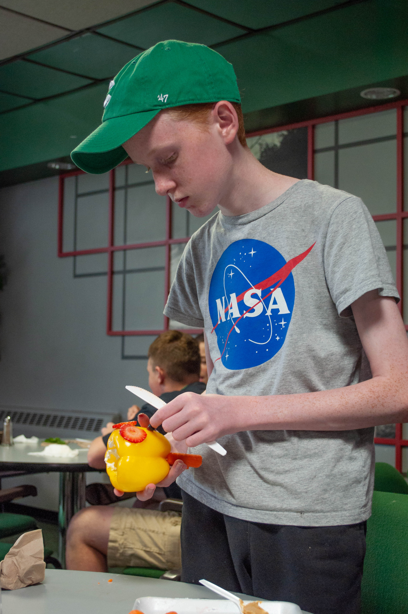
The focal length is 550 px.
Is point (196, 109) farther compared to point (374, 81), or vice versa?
point (374, 81)

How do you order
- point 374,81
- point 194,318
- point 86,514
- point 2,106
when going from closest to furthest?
point 194,318 → point 86,514 → point 374,81 → point 2,106

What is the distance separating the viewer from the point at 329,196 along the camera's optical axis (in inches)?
33.4

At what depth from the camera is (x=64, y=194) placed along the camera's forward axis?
4746 mm

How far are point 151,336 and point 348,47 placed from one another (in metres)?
2.30

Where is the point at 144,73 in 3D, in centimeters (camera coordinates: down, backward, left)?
(-35, -82, 9)

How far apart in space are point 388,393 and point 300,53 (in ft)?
9.73

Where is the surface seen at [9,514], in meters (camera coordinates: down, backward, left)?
(1.05, -2.81, 0.99)

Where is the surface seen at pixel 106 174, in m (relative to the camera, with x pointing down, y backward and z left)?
(-1.08, -4.54, 0.80)

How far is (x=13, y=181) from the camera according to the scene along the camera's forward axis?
495cm

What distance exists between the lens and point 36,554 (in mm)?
860

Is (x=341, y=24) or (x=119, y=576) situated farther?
(x=341, y=24)

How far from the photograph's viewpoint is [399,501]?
1.29 meters

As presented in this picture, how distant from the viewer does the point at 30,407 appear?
479 cm

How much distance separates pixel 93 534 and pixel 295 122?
8.66 feet

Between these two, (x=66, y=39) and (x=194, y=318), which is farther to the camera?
(x=66, y=39)

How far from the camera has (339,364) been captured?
82 centimetres

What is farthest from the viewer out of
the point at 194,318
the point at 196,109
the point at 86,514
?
the point at 86,514

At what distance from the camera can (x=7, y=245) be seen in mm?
5121

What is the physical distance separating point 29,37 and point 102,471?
97.3 inches

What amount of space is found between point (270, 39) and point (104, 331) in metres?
2.45

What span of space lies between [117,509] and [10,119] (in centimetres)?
352

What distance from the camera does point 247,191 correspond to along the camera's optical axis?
3.00 ft
